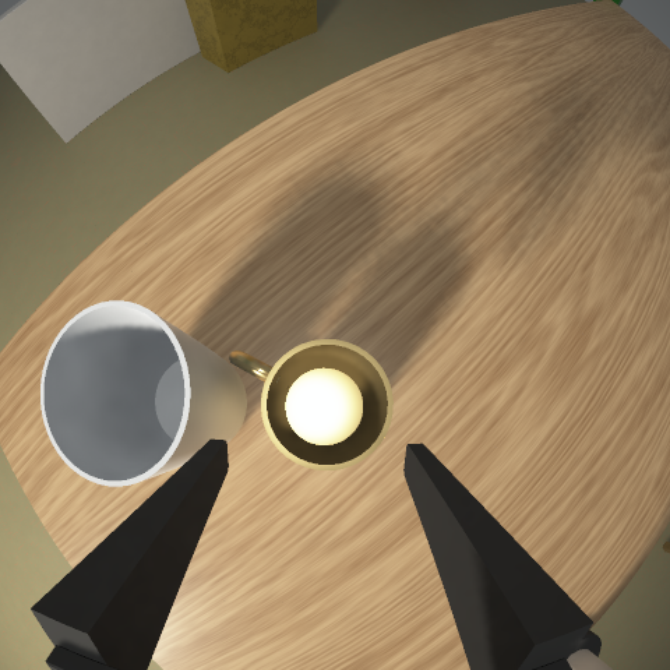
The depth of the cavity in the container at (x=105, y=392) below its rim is 0.141 meters.
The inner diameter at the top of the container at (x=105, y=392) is 0.087 meters.
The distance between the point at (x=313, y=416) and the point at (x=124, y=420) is 0.148 meters.
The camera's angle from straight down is 12°.
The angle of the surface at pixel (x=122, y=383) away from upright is 1°.
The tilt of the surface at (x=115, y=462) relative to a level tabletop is 90°.
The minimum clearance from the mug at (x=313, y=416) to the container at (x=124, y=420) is 0.007 meters.
